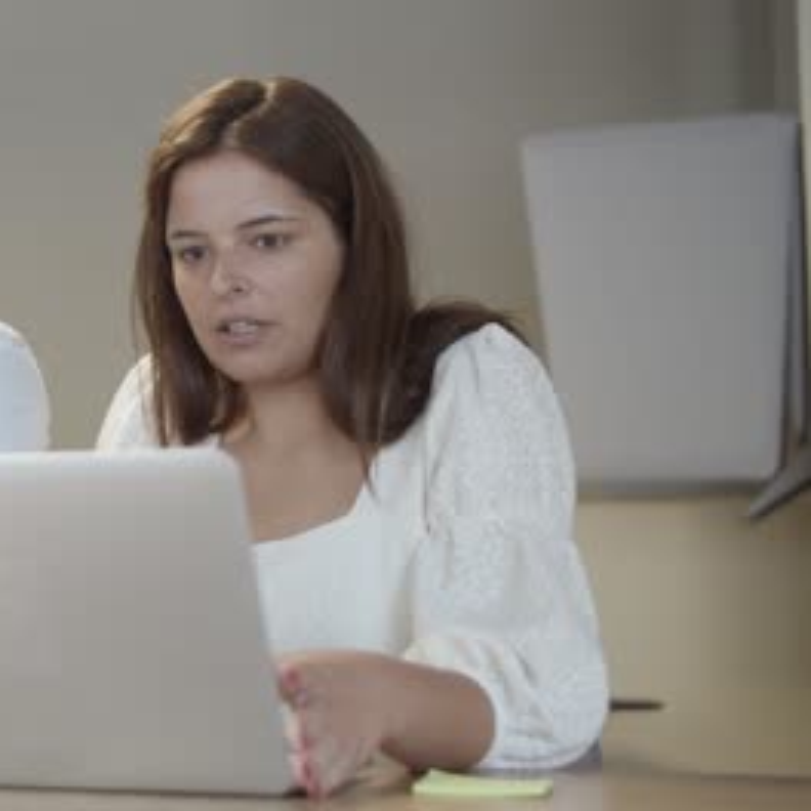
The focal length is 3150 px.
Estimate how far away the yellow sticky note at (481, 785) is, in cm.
186.6
